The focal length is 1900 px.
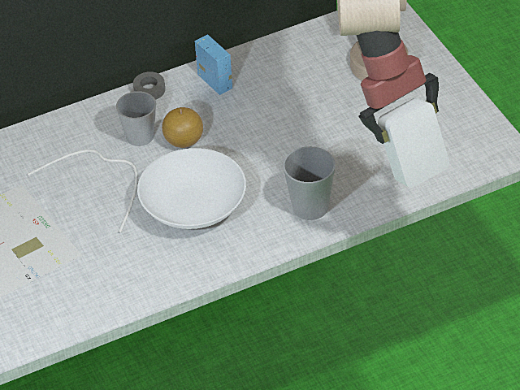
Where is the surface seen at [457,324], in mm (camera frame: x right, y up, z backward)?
(412, -270, -3954)

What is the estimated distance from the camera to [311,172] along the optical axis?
3.25 metres

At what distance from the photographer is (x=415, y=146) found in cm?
295.0

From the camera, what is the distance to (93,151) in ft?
11.09

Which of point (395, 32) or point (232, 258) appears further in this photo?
point (232, 258)

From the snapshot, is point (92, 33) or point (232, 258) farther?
point (92, 33)

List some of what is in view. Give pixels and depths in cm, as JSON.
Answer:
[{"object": "box", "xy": [214, 64], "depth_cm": 343.1}]

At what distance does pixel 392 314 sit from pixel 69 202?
946mm

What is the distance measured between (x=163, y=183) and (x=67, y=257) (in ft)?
0.73

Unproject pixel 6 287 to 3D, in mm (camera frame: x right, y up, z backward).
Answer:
(-423, -154, -3167)

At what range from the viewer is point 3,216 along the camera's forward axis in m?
3.28

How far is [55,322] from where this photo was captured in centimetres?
310.8

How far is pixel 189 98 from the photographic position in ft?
11.39

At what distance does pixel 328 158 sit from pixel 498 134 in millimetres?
349

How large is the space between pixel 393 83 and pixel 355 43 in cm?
62.5

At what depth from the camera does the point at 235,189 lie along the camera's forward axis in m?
3.27

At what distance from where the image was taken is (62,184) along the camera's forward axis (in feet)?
10.93

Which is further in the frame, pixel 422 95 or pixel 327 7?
pixel 327 7
